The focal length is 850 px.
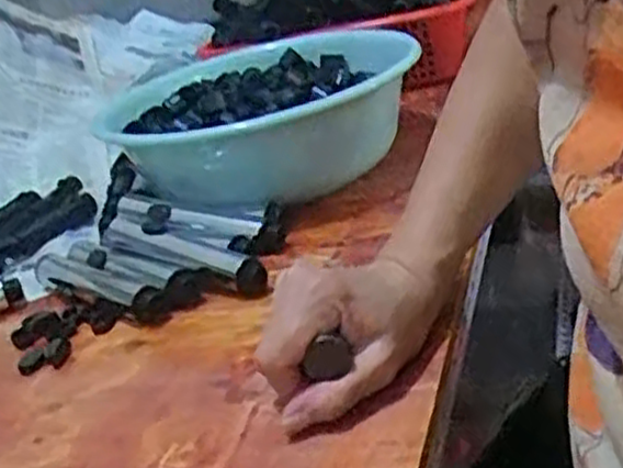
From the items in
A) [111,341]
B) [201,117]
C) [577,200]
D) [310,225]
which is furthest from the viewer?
[201,117]

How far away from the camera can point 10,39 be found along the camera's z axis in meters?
0.946

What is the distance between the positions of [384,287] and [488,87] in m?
0.149

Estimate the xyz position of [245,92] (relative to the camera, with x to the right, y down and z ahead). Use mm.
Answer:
(-63, -133, 798)

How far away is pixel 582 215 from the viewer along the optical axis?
311 millimetres

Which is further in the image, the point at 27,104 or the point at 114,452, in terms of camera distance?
the point at 27,104

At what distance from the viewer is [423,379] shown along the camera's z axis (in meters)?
0.455

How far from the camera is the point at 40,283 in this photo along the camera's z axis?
26.50 inches

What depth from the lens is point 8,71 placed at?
0.905m

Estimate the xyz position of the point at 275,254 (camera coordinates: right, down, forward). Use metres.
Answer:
(-0.027, 0.015, 0.633)

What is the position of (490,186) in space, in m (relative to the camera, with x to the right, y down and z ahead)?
(0.107, -0.029, 0.507)

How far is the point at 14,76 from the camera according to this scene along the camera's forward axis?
0.907 m

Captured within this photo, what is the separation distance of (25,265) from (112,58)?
0.408m

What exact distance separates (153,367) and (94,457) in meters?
0.081

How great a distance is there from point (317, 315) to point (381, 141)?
0.337 metres

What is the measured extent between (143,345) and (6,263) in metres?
0.213

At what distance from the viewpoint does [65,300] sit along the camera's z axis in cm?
63.8

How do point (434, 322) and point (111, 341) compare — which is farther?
point (111, 341)

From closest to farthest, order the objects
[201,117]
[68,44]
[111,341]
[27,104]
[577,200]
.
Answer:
[577,200], [111,341], [201,117], [27,104], [68,44]

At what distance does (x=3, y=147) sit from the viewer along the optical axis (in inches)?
32.80

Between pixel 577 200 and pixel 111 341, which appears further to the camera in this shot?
pixel 111 341

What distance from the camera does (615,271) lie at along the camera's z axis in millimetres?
297

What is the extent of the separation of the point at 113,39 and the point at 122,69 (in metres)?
0.060
